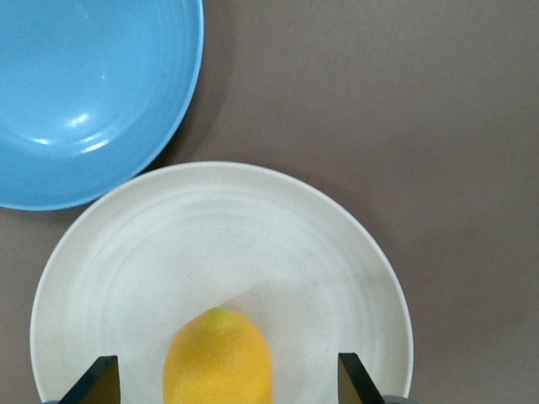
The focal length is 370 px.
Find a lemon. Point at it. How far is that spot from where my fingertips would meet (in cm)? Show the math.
Where the fingertips would meet: at (228, 360), depth ≈ 16.4 cm
Lemon: at (219, 379), depth ≈ 18.6 cm
Forward = object depth - fingertip depth = 18.6 - 16.4 = 2.2 cm
Right of the fingertips ≈ -0.6 cm
Down from the fingertips ≈ 1.8 cm
Straight-line distance = √(forward² + right² + down²) = √(2.2² + (-0.6)² + 1.8²) = 2.9 cm
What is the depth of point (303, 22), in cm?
22.0
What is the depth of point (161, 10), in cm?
21.3
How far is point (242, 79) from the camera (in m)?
0.225
